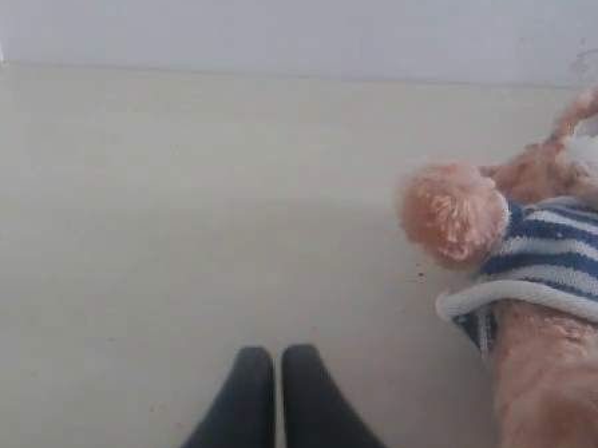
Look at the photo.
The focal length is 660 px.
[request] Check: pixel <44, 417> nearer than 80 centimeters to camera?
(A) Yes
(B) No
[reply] A
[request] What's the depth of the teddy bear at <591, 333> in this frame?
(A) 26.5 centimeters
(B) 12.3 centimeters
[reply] A
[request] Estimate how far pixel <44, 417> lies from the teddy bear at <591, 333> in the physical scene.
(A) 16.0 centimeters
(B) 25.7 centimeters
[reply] B
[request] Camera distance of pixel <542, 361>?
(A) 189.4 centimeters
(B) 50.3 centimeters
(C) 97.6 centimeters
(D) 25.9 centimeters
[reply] D
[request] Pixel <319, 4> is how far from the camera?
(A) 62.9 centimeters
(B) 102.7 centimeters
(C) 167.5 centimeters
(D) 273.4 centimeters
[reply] A
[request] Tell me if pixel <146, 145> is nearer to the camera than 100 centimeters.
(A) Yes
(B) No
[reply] A
